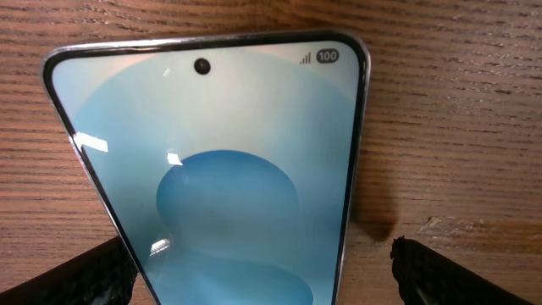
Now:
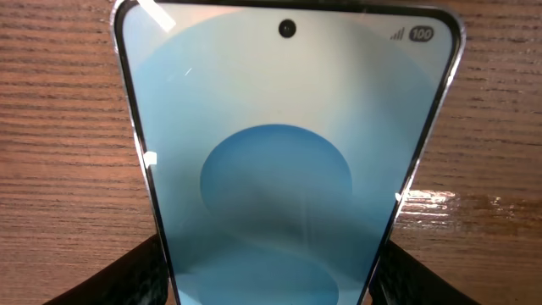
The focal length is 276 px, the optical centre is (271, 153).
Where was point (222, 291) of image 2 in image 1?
out of view
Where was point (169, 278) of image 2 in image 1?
on the gripper
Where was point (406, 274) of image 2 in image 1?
on the gripper
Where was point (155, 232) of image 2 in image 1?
on the gripper
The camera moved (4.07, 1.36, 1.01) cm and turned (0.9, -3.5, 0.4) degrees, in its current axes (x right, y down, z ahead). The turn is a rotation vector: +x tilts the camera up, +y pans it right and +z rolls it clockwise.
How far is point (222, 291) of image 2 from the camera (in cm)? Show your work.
Match in image 1: out of view, so can't triangulate
Estimated depth ≈ 9.0 cm
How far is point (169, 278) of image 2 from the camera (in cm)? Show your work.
Match in image 1: it moves with the camera, so can't triangulate
Estimated depth ≈ 9.1 cm
